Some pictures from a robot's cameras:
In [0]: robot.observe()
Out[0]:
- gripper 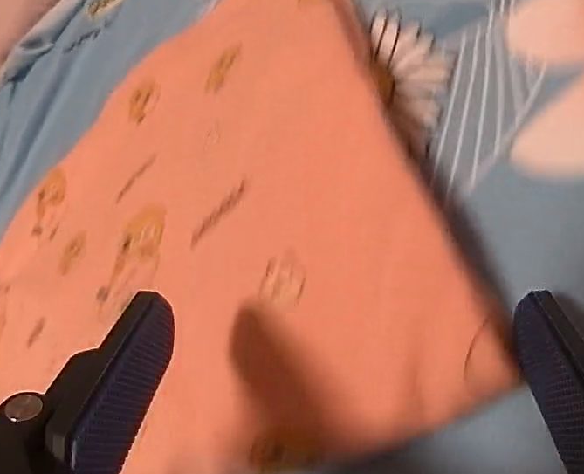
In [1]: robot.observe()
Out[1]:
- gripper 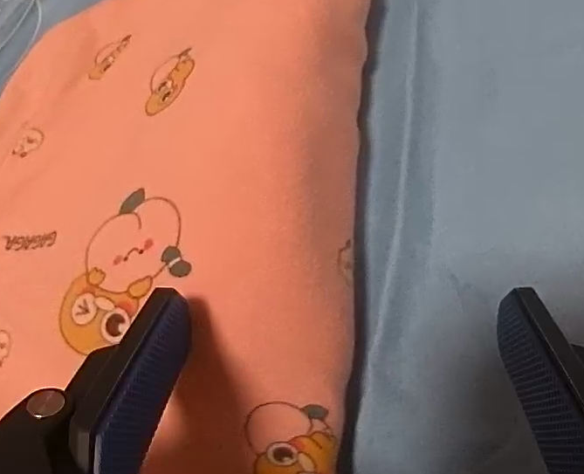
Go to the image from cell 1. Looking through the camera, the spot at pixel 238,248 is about 134 millimeters away.
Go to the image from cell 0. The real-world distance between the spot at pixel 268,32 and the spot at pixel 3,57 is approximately 542 millimeters.
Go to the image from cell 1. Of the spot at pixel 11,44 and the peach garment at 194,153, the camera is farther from the spot at pixel 11,44.
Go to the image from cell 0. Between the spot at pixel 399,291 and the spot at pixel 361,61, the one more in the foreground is the spot at pixel 399,291.
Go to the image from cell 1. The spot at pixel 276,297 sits 130 millimeters from the camera.
